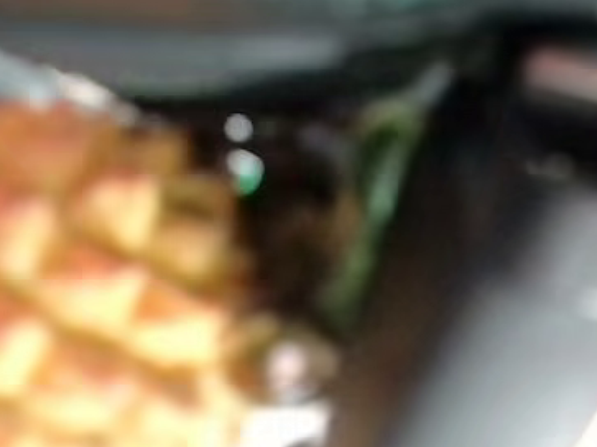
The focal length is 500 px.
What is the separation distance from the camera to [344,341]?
8.5 centimetres

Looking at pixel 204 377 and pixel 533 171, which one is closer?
pixel 533 171

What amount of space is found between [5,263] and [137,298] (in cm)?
2.0

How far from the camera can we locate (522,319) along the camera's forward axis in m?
0.06

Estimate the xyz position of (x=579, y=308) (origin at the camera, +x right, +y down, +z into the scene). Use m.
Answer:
(0.034, 0.010, 0.058)

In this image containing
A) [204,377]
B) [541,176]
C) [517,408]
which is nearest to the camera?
[541,176]

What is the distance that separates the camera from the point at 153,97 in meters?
0.08

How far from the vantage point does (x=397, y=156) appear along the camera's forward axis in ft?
0.28

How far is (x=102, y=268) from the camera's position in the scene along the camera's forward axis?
82 mm

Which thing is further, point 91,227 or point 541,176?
point 91,227

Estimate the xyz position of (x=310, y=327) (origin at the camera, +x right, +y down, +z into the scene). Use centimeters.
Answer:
(0.2, 2.0, 9.2)

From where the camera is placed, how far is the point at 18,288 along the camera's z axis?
78 millimetres

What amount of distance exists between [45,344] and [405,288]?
57 mm

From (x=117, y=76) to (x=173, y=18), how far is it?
0.054 feet

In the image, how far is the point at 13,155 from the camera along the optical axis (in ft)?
0.28

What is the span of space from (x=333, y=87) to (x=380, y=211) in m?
0.03

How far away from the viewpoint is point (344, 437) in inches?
3.25

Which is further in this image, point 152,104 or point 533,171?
point 152,104

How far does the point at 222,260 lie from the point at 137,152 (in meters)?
0.02

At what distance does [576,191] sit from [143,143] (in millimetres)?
71

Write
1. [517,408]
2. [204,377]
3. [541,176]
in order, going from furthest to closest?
[204,377]
[517,408]
[541,176]

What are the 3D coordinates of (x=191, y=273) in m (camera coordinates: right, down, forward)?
(-0.019, 0.009, 0.087)

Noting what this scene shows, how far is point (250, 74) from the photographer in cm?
6.3
